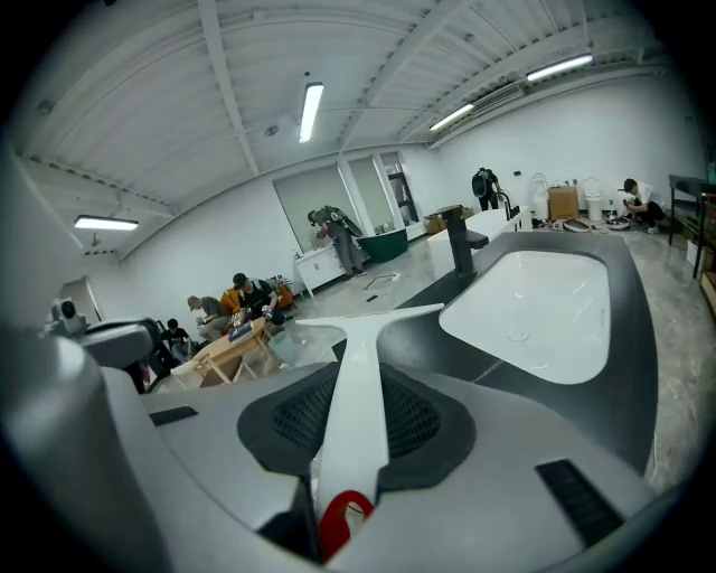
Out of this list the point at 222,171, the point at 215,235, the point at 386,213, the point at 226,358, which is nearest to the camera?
the point at 226,358

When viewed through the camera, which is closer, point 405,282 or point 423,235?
point 405,282

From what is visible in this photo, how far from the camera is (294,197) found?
335.7 centimetres

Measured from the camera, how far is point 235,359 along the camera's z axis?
3.829 ft

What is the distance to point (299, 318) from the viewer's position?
256.1cm

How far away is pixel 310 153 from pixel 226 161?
1.706 meters

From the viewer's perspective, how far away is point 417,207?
174.51 inches

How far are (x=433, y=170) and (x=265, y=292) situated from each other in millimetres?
5461

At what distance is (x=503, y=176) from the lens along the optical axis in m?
2.951

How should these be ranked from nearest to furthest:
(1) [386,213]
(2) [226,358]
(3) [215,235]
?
1. (2) [226,358]
2. (3) [215,235]
3. (1) [386,213]

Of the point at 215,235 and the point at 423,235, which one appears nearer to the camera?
the point at 215,235

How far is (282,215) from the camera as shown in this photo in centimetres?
329.2

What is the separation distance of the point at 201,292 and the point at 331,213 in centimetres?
325.4

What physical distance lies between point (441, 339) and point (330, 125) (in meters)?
3.829

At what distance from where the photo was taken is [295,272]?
11.744ft

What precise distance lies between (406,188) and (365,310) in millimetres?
4023

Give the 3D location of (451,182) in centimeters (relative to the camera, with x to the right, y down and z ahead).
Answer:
(273.8, -297.3, 429.1)

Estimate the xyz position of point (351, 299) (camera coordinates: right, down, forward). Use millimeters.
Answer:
(-117, 252, 2502)

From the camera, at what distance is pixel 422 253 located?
3255mm

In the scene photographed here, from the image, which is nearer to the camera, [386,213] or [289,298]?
[289,298]

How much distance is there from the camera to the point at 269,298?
2.378m

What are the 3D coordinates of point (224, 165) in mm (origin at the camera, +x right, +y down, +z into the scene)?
(-2375, -2061, 2146)

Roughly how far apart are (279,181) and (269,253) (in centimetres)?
159.0
